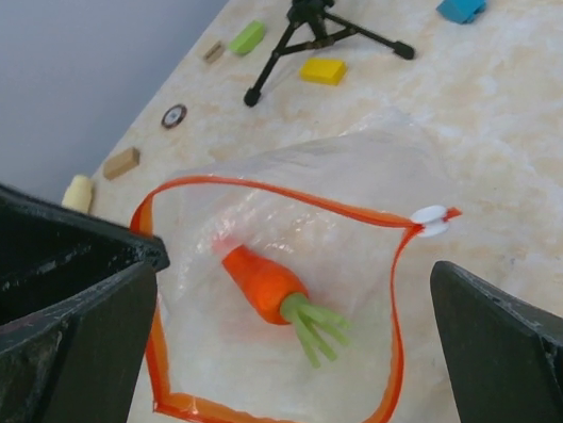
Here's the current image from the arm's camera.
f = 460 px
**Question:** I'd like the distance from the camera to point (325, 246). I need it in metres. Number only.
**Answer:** 0.395

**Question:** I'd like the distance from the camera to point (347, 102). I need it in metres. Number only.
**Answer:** 0.470

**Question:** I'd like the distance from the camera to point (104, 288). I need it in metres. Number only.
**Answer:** 0.118

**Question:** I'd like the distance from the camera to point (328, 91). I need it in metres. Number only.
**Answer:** 0.494

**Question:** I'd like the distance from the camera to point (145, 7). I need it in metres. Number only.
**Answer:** 0.686

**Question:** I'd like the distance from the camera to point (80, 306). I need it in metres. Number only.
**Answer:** 0.105

